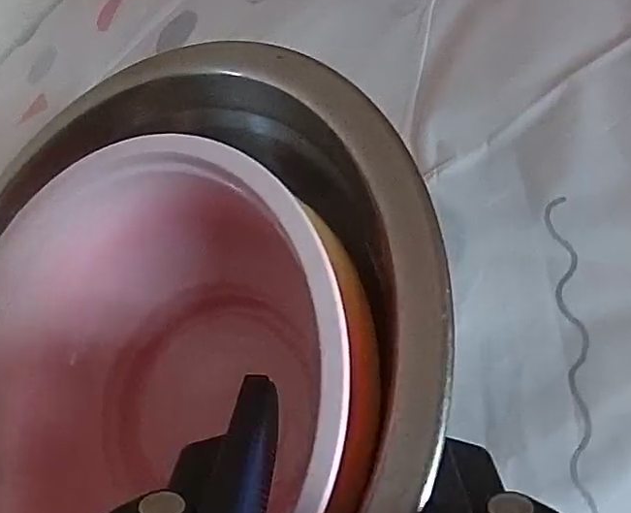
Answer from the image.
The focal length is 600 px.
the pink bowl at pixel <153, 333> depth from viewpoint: 15.2 cm
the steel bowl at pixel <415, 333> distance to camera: 9.2 cm
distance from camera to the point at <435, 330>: 9.1 cm
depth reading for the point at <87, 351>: 15.1 cm
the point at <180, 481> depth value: 8.6 cm
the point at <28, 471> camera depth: 14.2 cm
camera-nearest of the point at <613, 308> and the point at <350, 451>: the point at <350, 451>
